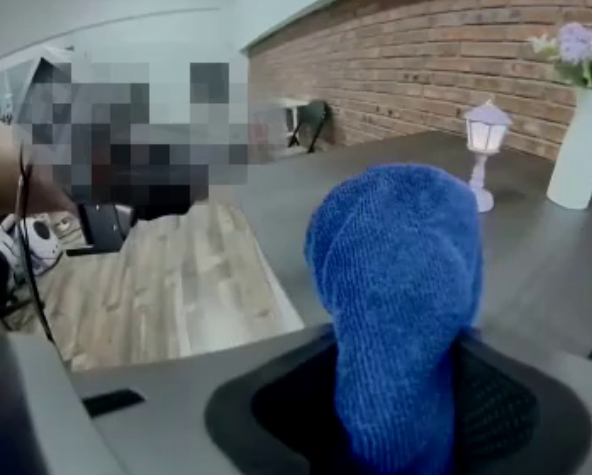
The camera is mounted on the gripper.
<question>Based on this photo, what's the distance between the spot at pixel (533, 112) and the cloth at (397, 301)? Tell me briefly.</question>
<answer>Somewhere around 33.4 in.</answer>
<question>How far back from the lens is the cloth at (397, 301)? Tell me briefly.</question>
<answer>Around 3.3 in.</answer>
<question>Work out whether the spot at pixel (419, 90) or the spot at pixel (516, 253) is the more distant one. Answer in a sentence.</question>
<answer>The spot at pixel (419, 90) lies farther out.</answer>
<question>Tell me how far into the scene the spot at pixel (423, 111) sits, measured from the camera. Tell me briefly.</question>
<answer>35.9 in from the camera.</answer>
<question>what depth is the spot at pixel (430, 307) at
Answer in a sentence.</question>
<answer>The spot at pixel (430, 307) sits about 3.1 in away.</answer>
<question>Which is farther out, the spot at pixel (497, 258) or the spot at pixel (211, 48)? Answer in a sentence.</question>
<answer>The more distant is the spot at pixel (211, 48).</answer>
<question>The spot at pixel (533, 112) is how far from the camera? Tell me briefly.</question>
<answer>Looks like 18.8 in.</answer>
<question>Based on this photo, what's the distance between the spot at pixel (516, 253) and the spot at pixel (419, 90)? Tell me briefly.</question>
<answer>Roughly 36.7 in.</answer>
